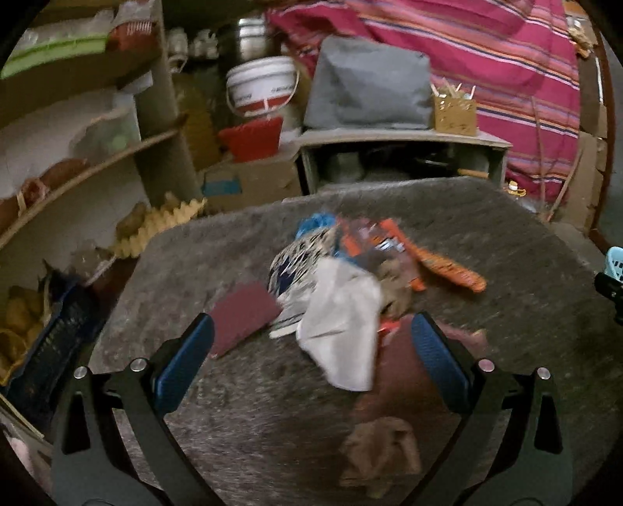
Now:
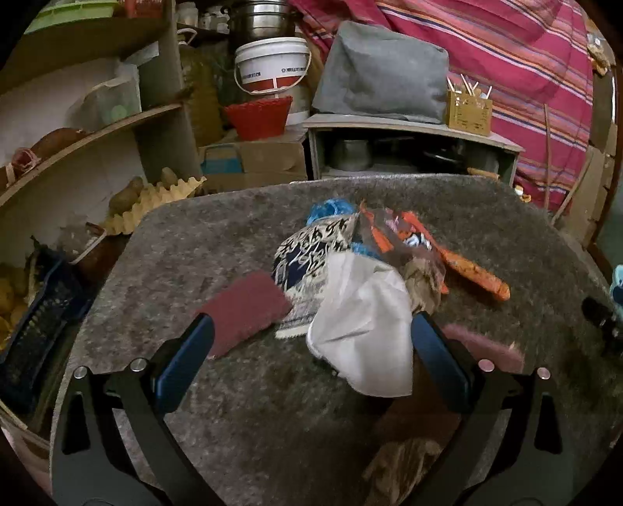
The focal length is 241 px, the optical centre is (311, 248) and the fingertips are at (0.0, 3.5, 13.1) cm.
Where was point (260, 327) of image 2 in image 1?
[255, 329]
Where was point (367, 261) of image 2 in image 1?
[344, 266]
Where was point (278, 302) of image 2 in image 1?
[270, 307]
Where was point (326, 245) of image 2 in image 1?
[309, 255]
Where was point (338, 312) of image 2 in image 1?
[319, 312]
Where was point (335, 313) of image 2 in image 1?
[318, 313]
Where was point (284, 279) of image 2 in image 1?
[276, 287]
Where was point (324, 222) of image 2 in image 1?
[310, 234]
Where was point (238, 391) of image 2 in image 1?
[237, 383]
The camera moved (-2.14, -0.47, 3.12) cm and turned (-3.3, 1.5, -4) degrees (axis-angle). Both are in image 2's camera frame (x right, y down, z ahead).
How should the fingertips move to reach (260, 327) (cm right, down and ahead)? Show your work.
In image 1: (255, 329)
Lens distortion: small
Corrected for the turn = (255, 329) rotated by (3.3, -1.5, 4) degrees = (244, 310)
Disparity in y = 310 - 327 = -17 px
Pixels from centre = 310 - 248 = 62 px
Depth = (focal length * move down - pixels from centre * move ahead) / disparity = (241 * (-0.47) - 62 * 3.12) / (-17) = (-113.27 - 193.44) / (-17) = -306.71 / (-17) = 18.0 cm
Right of the camera: about -4.1 cm
Down from the camera: about 6.3 cm
Offset = (right, down, depth) - fingertips = (-4.1, 6.3, 18.0) - (0.0, 3.5, 13.1) = (-4.1, 2.8, 4.9) cm
Is that point where the fingertips would close? no
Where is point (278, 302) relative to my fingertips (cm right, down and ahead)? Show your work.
In image 1: (270, 307)
Lens distortion: small
Corrected for the turn = (270, 307) rotated by (3.3, -1.5, 4) degrees = (260, 290)
Disparity in x = 260 - 278 = -18 px
Pixels from centre = 260 - 311 = -51 px
Depth = (focal length * move right - pixels from centre * move ahead) / disparity = (241 * (-2.14) - (-51) * 3.12) / (-18) = (-515.74 - (-159.12)) / (-18) = -356.62 / (-18) = 19.8 cm
Right of the camera = (x - centre x) * depth / focal length = (278 - 311) * 19.8 / 241 = -2.7 cm
Down from the camera = (y - centre y) * depth / focal length = (302 - 248) * 19.8 / 241 = 4.4 cm
Offset = (right, down, depth) - fingertips = (-2.7, 4.4, 19.8) - (0.0, 3.5, 13.1) = (-2.7, 0.9, 6.7) cm
Is that point where the fingertips would close? no
